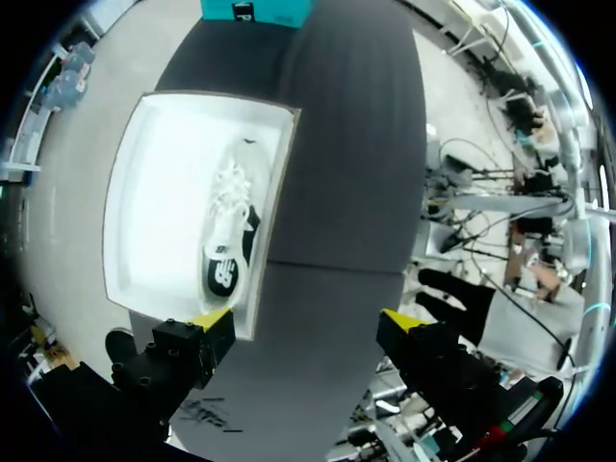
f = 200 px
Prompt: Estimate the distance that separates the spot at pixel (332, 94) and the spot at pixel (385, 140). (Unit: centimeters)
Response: about 16.4 cm

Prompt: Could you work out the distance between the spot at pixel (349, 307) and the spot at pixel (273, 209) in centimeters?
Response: about 29.8 cm

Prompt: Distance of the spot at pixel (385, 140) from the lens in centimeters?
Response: about 42.1 cm

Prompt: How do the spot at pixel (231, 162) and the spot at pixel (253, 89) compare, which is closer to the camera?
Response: the spot at pixel (231, 162)

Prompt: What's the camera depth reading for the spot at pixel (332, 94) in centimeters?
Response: about 37.4 cm

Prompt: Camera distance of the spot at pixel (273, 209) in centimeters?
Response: about 29.0 cm

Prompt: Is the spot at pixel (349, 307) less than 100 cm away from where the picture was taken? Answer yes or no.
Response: yes

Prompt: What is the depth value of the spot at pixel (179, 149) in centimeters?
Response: about 30.9 cm

